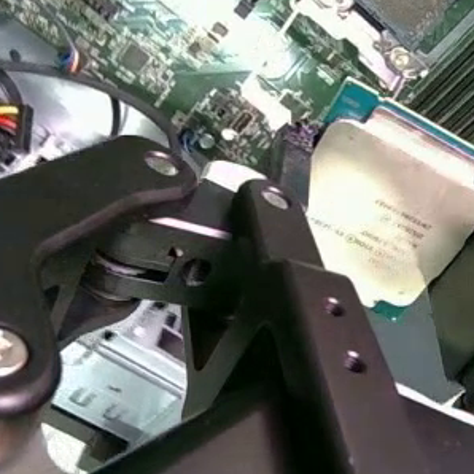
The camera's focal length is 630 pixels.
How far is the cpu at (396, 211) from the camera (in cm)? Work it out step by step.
Actual size ≈ 4.2 cm
Edges: (310, 161), (460, 249)
Size in the image = √((460 − 310)² + (249 − 161)²) = 174 px
Distance from the camera = focal length × actual size ÷ size in the image = 630 × 4.2 ÷ 174 = 15.2 cm
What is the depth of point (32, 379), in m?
0.062
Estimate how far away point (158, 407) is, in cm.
33.2
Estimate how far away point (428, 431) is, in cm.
8.6
